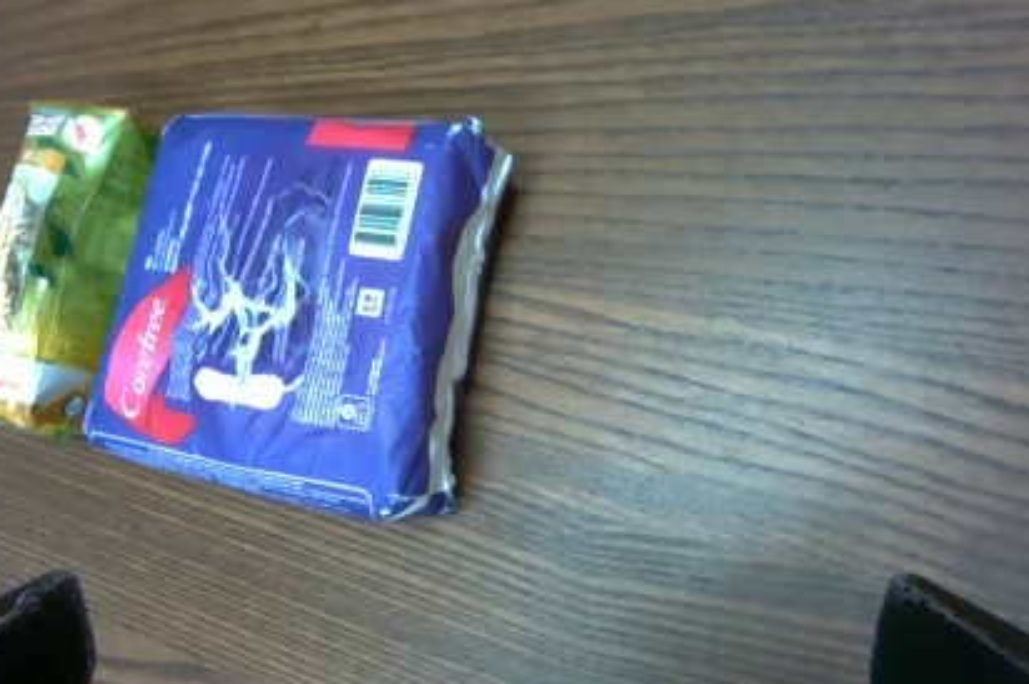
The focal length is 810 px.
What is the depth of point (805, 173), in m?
0.274
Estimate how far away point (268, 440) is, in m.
0.253
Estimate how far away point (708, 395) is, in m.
0.269
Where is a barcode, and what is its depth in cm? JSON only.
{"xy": [388, 200], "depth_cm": 25.8}
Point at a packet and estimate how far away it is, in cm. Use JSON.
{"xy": [298, 303], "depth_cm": 25.7}
